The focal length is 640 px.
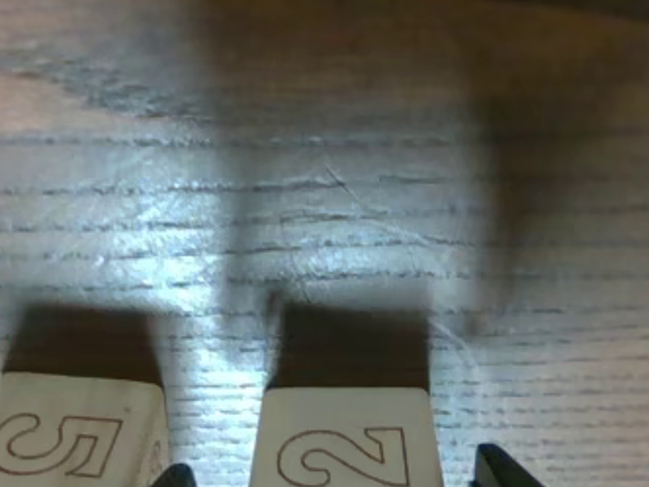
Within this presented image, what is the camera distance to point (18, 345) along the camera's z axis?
109 mm

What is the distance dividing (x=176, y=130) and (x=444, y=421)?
0.228 ft

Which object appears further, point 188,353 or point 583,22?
point 188,353

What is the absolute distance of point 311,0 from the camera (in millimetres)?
83

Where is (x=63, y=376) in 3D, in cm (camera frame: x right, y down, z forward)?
(-4.7, 2.4, 11.2)

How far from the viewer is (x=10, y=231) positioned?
99 mm

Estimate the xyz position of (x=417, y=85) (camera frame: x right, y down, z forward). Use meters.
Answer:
(0.013, -0.021, 0.087)

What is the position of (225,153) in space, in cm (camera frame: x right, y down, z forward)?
(-1.4, -1.3, 9.2)

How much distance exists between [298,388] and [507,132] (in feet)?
0.184

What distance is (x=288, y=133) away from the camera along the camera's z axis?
0.297 ft

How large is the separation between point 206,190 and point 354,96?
0.026 metres

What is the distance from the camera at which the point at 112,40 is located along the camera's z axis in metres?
0.085

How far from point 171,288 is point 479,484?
0.056m

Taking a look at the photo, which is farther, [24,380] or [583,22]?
[24,380]

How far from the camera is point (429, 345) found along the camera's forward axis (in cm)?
10.7

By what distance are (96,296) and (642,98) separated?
0.286 feet

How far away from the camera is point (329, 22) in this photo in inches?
3.29

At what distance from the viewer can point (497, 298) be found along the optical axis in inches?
4.04

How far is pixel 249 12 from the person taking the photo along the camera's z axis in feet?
0.273

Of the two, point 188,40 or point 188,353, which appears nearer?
point 188,40
